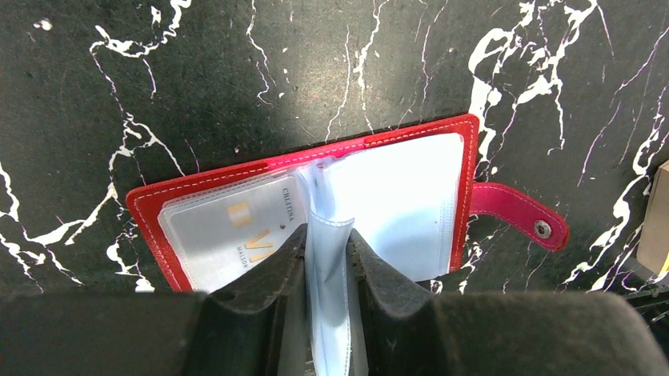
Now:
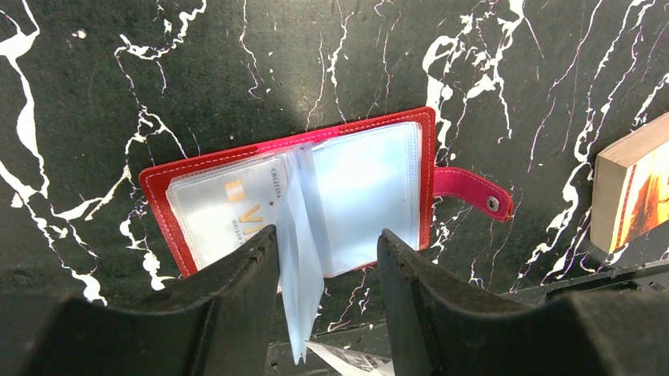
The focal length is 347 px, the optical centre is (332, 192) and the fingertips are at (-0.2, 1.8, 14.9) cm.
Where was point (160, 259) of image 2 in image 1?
[155, 284]
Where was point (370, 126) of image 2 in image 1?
[401, 137]
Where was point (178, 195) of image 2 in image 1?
[171, 222]
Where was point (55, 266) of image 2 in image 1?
[33, 295]
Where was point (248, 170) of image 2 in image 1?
[255, 191]
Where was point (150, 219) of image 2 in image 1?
[141, 243]
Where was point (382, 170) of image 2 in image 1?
[413, 189]
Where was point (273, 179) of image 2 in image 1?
[285, 200]
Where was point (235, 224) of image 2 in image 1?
[240, 251]
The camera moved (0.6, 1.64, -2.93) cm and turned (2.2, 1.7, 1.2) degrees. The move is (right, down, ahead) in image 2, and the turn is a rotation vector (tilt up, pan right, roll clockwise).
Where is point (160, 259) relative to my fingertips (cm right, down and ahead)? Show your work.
In image 1: (155, 284)
Lens distortion: small
Corrected for the turn = (155, 284) rotated by (-2.2, -1.7, -1.2) degrees = (142, 304)
Disparity in y = 304 - 259 = 45 px
Pixels from centre = 304 - 192 = 112 px
Depth = (focal length × move down - pixels from centre × move ahead) / disparity = (347 × 1.64 - 112 × (-2.93)) / 45 = (569.08 - (-328.16)) / 45 = 897.24 / 45 = 19.9 cm
Right of the camera = (x - centre x) × depth / focal length = (160 - 332) × 19.9 / 347 = -9.9 cm
Down from the camera = (y - centre y) × depth / focal length = (259 - 192) × 19.9 / 347 = 3.8 cm
Offset = (right, down, depth) - fingertips = (-9.9, 3.8, 19.9) - (-0.2, 1.8, 14.9) = (-9.7, 2.0, 5.0) cm
If I closed now, would that point be between the fingertips? no
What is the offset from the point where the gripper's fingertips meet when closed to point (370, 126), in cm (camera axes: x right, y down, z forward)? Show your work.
In image 1: (401, 137)
Lens distortion: small
Corrected for the turn = (401, 137) rotated by (-2.2, -1.7, -1.2) degrees = (389, 150)
Disparity in y = 150 - 126 = 24 px
Pixels from centre = 150 - 192 = -42 px
Depth = (focal length × move down - pixels from centre × move ahead) / disparity = (347 × 1.64 - (-42) × (-2.93)) / 24 = (569.08 - 123.06) / 24 = 446.02 / 24 = 18.6 cm
Right of the camera = (x - centre x) × depth / focal length = (370 - 332) × 18.6 / 347 = 2.0 cm
Down from the camera = (y - centre y) × depth / focal length = (126 - 192) × 18.6 / 347 = -3.5 cm
Offset = (right, down, depth) - fingertips = (2.0, -3.5, 18.6) - (-0.2, 1.8, 14.9) = (2.2, -5.3, 3.7) cm
If I closed now, would that point be between the fingertips? no
